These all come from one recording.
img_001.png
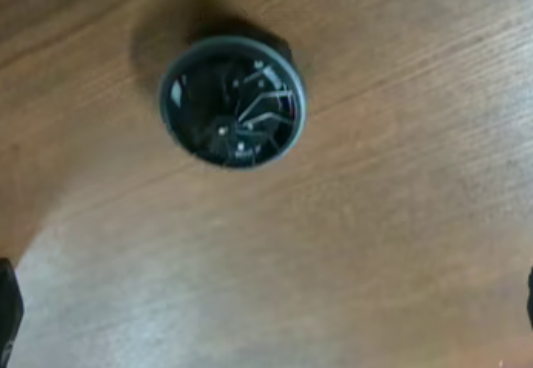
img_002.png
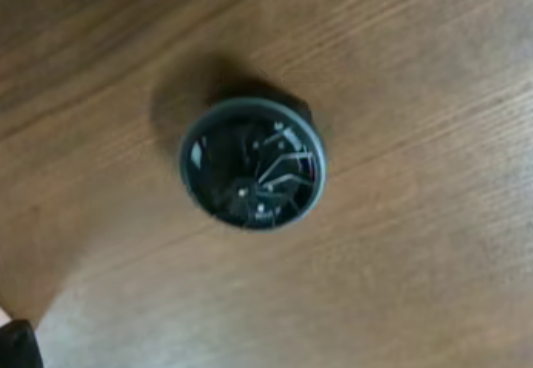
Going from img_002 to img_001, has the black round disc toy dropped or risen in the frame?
risen
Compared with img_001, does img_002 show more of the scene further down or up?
up
